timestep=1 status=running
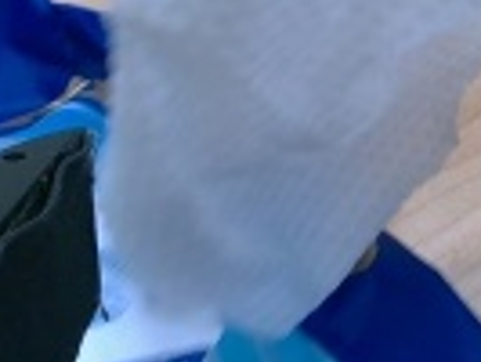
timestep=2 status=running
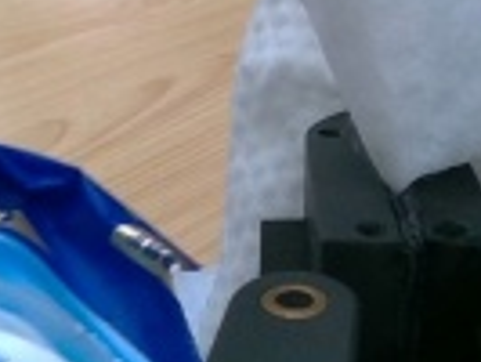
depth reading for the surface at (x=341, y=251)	86 mm
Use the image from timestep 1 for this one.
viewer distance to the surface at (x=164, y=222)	133 mm
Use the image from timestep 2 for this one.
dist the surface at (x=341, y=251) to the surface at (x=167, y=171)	195 mm
